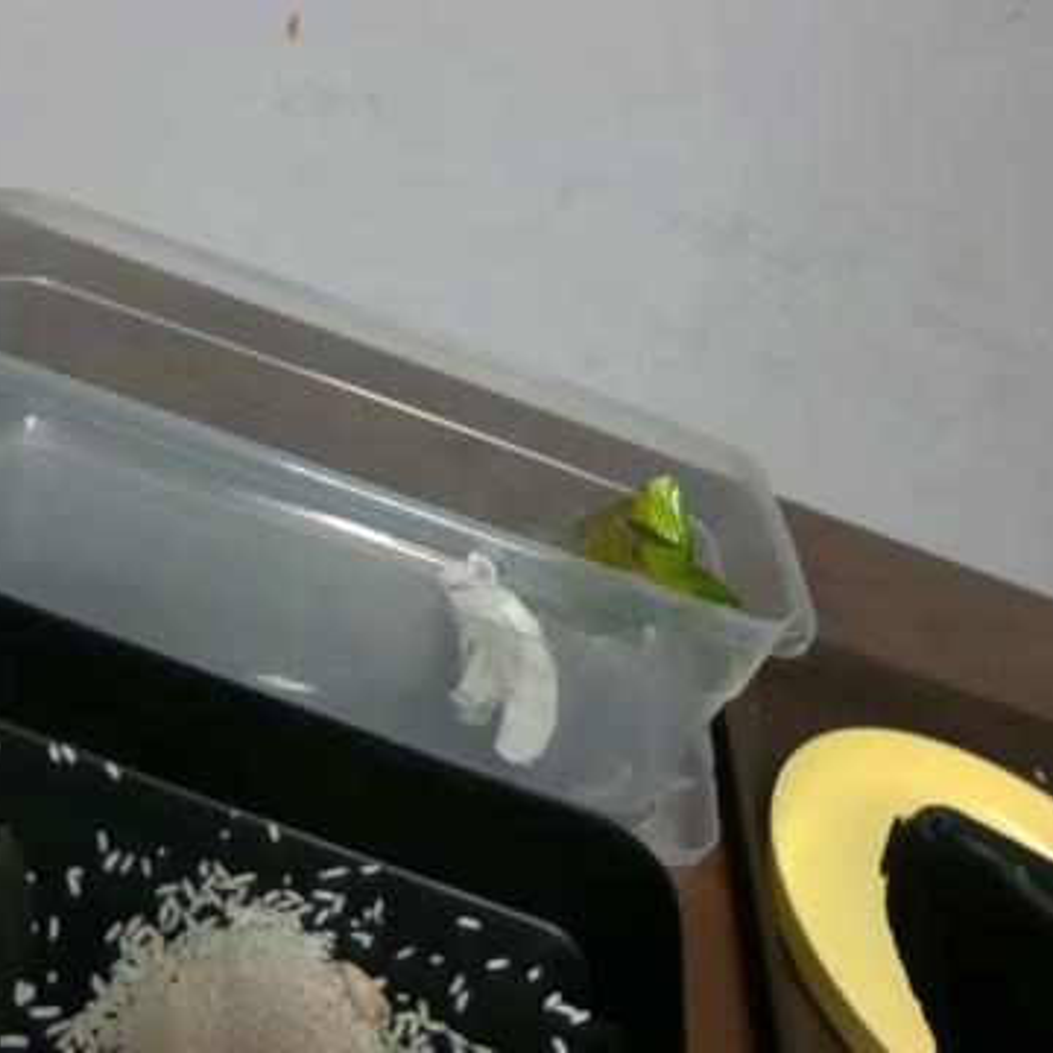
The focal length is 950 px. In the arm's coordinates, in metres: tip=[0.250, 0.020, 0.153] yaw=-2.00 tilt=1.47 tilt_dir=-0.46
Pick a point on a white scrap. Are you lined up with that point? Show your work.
White scrap: pixel (507, 656)
Spot straight below the gripper: below the image
Offset right in the image ≈ 0.052 m
Offset up in the image ≈ 0.165 m
Image right, in the arm's axes = (cos(yaw), sin(yaw)) = (cos(-2.00), sin(-2.00)) = (-0.416, -0.909)
Image up, in the arm's axes = (-sin(yaw), cos(yaw)) = (0.909, -0.416)
Move = offset right · image right + offset up · image up = 0.052 · (-0.416, -0.909) + 0.165 · (0.909, -0.416) = (0.128, -0.116) m
Goal = tip + move = (0.250, 0.020) + (0.128, -0.116) = (0.378, -0.096) m
Length of the move = √(0.128² + (-0.116)²) = 0.173 m
Lined up (within 0.02 m)? 0.173 ≥ 0.02, so no
